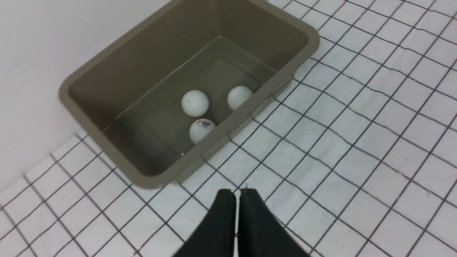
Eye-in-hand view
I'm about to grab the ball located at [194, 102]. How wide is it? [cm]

4.1 centimetres

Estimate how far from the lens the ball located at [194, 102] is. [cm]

46.8 centimetres

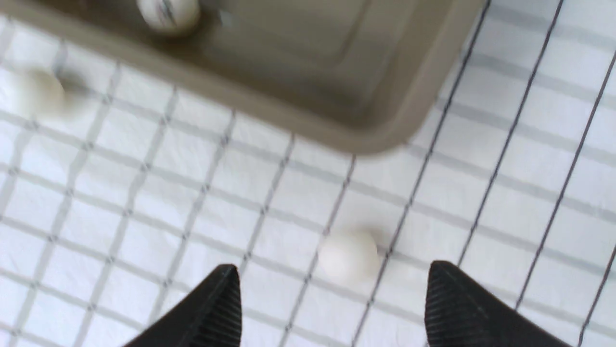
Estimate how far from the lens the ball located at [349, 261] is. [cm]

31.5 centimetres

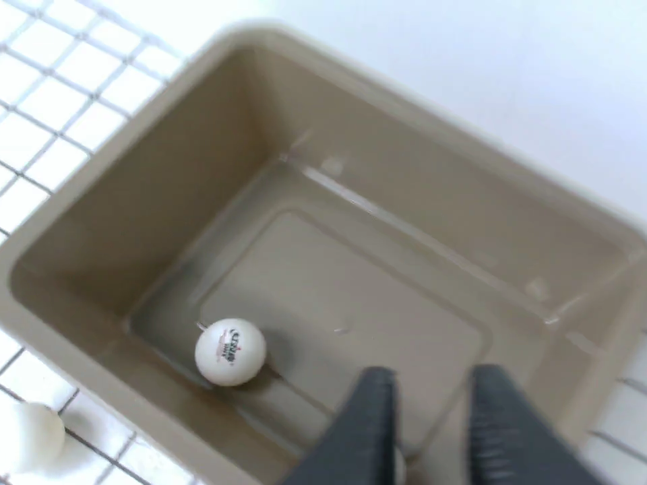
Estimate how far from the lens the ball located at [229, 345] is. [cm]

35.6 centimetres

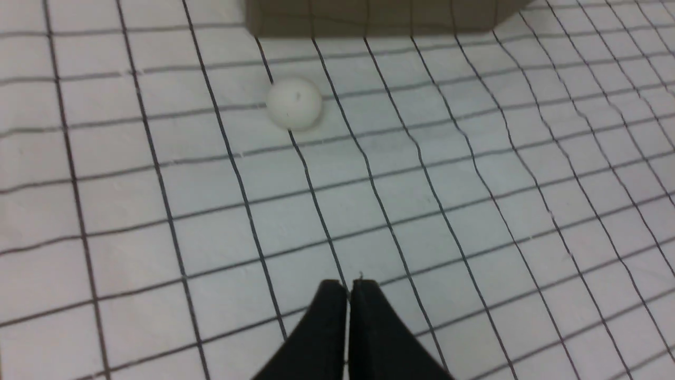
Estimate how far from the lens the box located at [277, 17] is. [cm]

36.1 centimetres

